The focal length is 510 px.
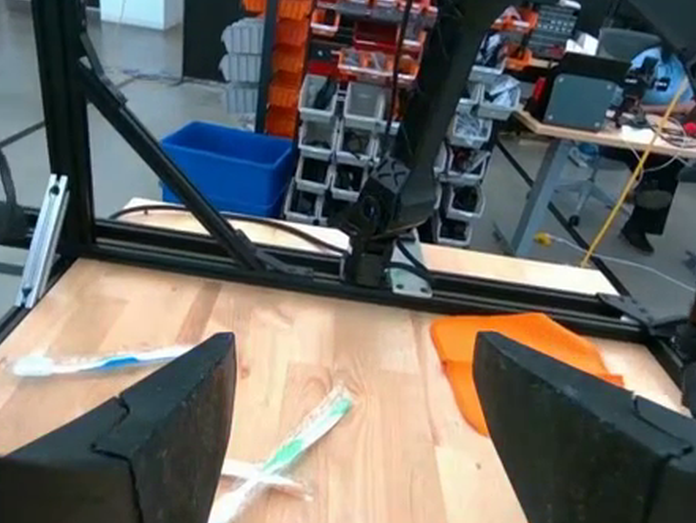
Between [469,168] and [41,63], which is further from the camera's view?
[469,168]

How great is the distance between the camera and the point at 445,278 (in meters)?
0.687

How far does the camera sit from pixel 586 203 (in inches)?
140.76

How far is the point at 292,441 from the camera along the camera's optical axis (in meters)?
0.434

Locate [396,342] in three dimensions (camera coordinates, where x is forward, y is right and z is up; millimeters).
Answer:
(584, 53, -91)

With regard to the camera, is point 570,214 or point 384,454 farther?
point 570,214

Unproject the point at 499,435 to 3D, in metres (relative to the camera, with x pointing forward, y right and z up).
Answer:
(0.097, 0.028, -0.032)

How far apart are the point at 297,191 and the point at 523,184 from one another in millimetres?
2057

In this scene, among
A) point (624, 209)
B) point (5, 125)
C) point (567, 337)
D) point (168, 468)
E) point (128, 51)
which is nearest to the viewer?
point (168, 468)

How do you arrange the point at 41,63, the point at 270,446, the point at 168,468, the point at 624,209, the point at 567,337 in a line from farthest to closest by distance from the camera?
the point at 624,209, the point at 567,337, the point at 41,63, the point at 270,446, the point at 168,468

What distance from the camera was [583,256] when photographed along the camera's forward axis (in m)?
2.893

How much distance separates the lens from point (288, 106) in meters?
2.506

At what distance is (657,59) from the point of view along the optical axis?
2505mm

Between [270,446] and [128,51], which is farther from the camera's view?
[128,51]

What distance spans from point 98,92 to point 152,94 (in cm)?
381.3

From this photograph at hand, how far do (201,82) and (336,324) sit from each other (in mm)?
4402

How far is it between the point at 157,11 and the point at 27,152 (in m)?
2.888

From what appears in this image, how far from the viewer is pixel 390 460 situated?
439mm

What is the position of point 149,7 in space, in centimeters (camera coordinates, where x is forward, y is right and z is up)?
(490.3, -198.2, 252.6)

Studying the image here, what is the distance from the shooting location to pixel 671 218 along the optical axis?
358.4cm

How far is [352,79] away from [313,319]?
5.678 ft

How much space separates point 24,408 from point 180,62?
4.775 m

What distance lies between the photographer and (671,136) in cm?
220.7
